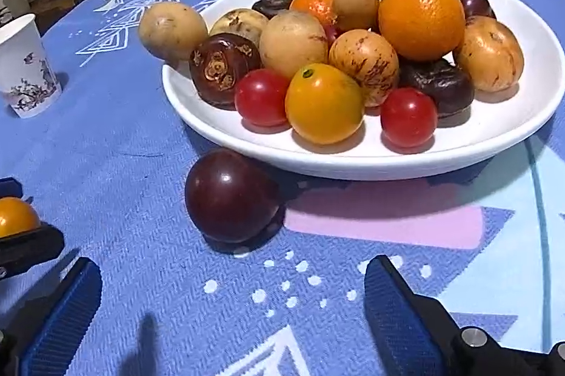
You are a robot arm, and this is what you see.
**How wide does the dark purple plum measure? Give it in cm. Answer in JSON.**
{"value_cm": 3.7}

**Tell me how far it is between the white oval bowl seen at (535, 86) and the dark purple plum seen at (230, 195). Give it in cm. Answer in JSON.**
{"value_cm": 17.7}

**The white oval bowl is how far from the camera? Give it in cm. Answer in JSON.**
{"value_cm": 15.4}

